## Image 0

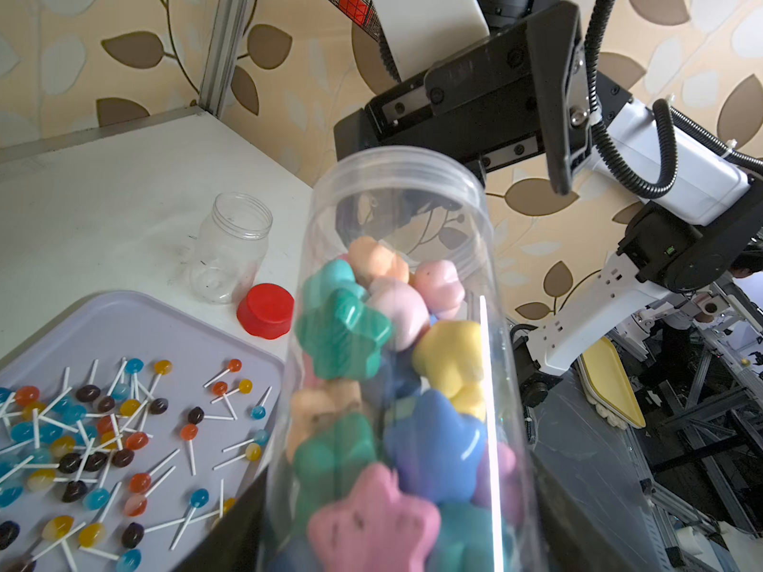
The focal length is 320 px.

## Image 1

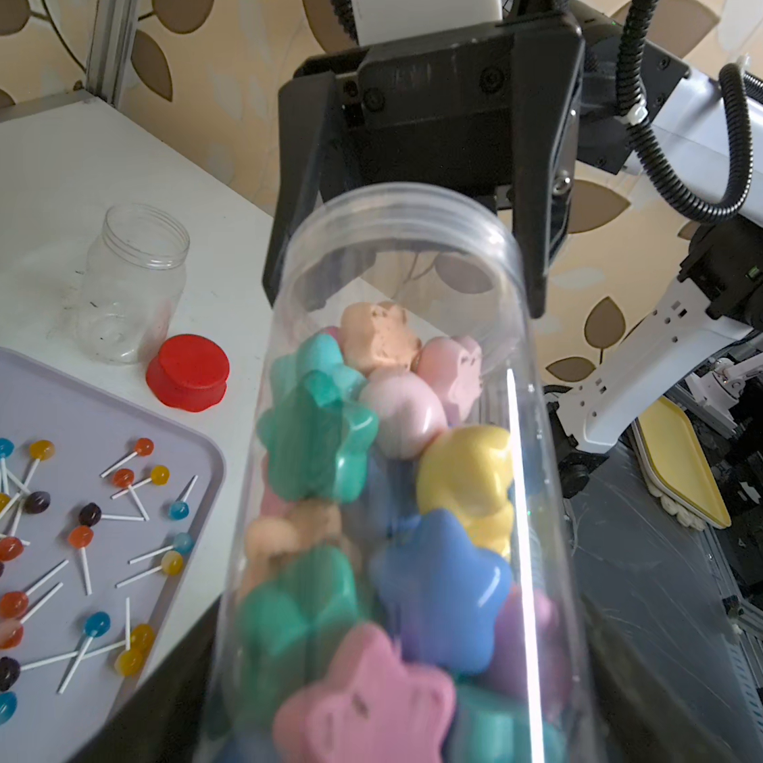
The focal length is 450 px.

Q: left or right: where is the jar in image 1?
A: left
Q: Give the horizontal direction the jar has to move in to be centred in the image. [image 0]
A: right
